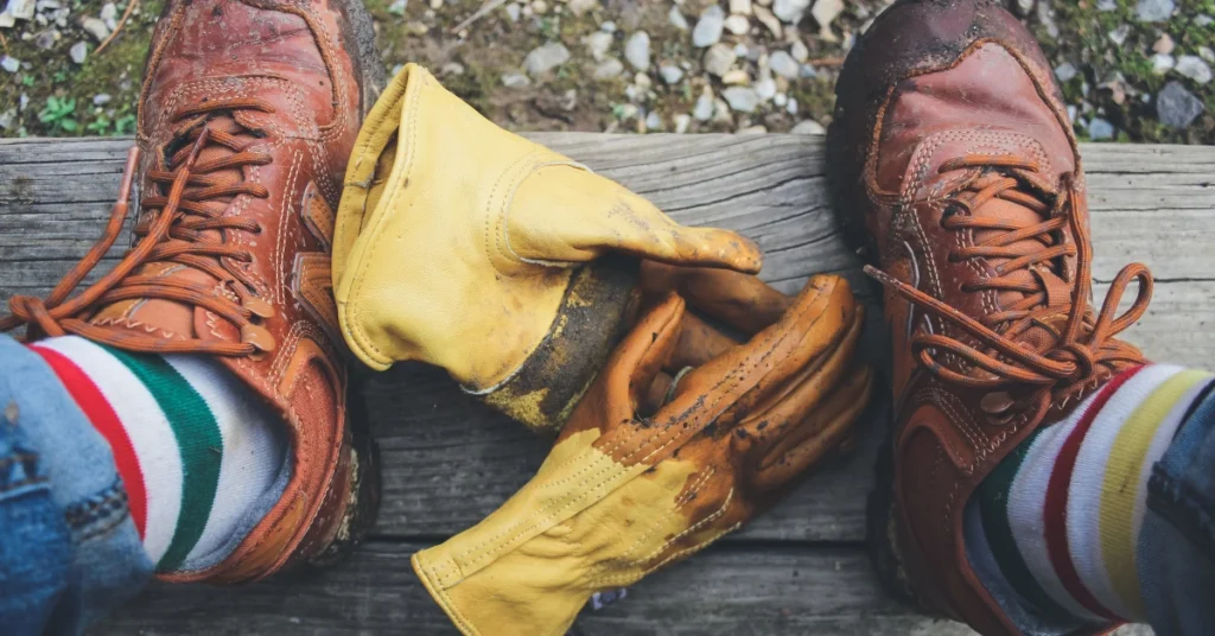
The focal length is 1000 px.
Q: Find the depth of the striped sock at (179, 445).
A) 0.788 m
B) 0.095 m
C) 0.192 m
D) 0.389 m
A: D)
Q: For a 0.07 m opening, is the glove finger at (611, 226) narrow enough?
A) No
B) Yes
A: B)
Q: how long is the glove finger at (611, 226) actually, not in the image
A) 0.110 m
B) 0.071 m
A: A)
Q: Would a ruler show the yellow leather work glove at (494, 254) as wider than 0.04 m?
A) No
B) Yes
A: B)
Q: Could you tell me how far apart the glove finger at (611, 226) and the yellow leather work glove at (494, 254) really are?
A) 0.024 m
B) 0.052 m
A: B)
